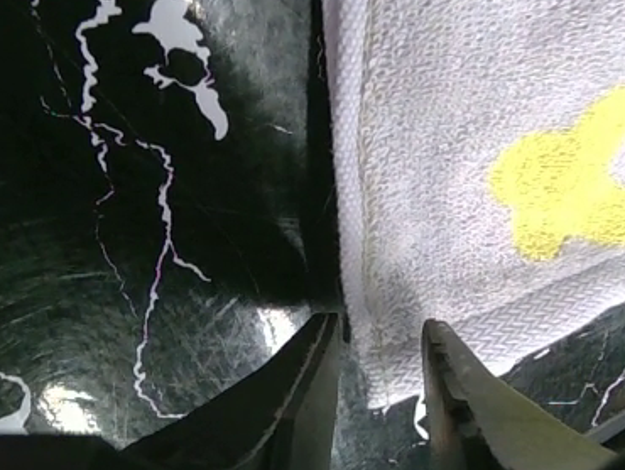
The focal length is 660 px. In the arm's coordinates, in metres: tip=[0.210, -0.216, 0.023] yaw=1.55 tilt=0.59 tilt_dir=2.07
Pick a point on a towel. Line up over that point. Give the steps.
Towel: at (619, 58)
Going straight down, the gripper lands at: (364, 319)
Gap right in the picture ≈ 0.064 m
Gap up in the picture ≈ 0.054 m
Picture right, in the arm's axes = (cos(yaw), sin(yaw)) = (cos(1.55), sin(1.55)) = (0.021, 1.000)
Picture up, in the arm's axes = (-sin(yaw), cos(yaw)) = (-1.000, 0.021)
Move = gap right × picture right + gap up × picture up = 0.064 × (0.021, 1.000) + 0.054 × (-1.000, 0.021) = (-0.053, 0.065) m
New position = tip + move = (0.210, -0.216) + (-0.053, 0.065) = (0.157, -0.151) m
Distance to move = √((-0.053)² + 0.065²) = 0.084 m
Already lined up (within 0.02 m)? 0.084 ≥ 0.02, so no
